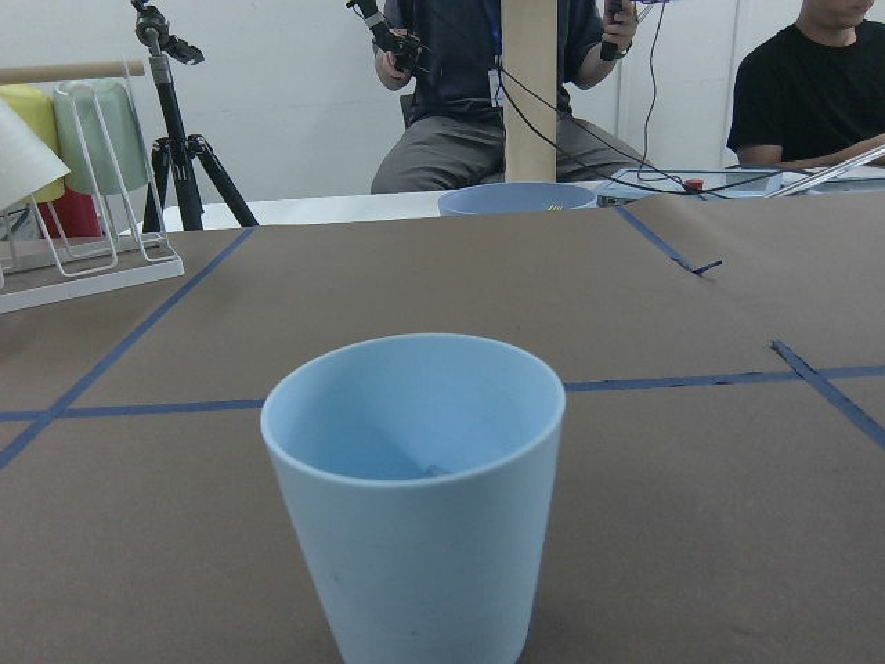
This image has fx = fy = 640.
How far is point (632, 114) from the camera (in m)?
2.474
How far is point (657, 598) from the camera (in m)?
0.208
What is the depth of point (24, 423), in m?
0.338
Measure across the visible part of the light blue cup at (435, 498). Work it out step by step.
Physical span ≈ 6.3 cm
Edges: (284, 498), (549, 498)
Span in the image = 549 − 284 = 265 px
